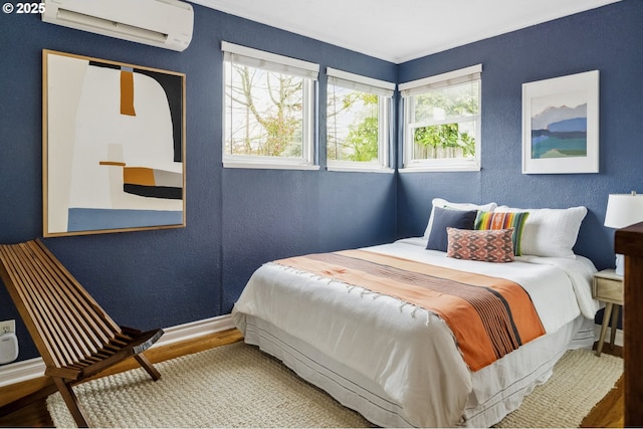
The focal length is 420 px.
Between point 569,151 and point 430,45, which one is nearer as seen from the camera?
point 569,151

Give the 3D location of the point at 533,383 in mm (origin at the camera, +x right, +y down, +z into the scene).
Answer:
(1204, 957, 2359)

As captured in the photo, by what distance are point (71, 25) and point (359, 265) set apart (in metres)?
2.39

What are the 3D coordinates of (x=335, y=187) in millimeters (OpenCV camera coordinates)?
(134, -268, 4117)

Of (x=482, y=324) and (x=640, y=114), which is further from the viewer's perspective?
(x=640, y=114)

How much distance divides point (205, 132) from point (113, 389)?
73.6 inches

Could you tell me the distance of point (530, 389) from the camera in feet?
7.60

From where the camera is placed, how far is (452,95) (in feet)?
13.8

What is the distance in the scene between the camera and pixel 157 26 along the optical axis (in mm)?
2818

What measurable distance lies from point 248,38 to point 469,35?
6.69ft

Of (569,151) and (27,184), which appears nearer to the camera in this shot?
(27,184)

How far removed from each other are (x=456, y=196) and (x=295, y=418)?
109 inches

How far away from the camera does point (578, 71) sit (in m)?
3.25

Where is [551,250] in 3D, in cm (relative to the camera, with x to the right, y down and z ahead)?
(170, 27, 309)

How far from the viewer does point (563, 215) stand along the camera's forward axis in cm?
316

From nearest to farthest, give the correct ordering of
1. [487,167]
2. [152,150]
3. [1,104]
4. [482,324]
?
[482,324] < [1,104] < [152,150] < [487,167]

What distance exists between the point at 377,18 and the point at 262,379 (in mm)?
2938

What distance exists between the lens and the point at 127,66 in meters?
2.82

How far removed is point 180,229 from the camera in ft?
10.3

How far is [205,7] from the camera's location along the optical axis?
3.18 m

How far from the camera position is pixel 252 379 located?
251cm

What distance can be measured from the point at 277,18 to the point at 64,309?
8.89 ft

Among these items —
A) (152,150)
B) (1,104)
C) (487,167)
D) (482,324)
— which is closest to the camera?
(482,324)
